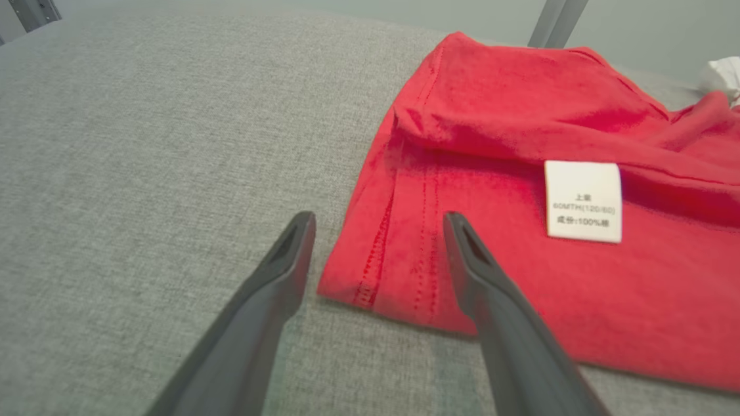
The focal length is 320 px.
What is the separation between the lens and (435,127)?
135 mm

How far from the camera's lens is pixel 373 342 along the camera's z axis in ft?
0.32

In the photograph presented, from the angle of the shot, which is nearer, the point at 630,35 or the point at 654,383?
the point at 654,383

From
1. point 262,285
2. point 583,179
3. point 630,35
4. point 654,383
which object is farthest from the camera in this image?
point 630,35

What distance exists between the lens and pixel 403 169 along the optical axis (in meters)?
0.14

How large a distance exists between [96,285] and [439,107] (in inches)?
5.84

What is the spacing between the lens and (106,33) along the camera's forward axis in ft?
0.69

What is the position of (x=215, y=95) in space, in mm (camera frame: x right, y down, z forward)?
(-81, -59, 167)

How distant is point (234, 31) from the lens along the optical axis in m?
0.22

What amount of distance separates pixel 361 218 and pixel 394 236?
0.01 m

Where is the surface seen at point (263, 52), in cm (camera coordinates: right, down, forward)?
(-6.8, -10.0, 20.3)

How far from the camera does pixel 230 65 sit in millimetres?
188

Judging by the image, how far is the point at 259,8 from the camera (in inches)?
10.13

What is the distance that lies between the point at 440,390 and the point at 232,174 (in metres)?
0.11

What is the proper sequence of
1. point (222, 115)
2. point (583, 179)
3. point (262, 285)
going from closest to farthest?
point (262, 285), point (583, 179), point (222, 115)

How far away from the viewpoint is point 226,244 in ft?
0.37

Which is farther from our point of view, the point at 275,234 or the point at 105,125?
the point at 105,125

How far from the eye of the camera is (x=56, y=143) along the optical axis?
0.14 metres

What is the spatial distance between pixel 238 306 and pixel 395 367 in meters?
0.05

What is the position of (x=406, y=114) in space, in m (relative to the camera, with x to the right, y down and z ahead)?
(0.016, -0.041, 0.139)

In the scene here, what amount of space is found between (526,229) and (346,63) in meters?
0.15

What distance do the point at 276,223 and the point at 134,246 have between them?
0.05 metres

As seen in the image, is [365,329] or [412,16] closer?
[365,329]
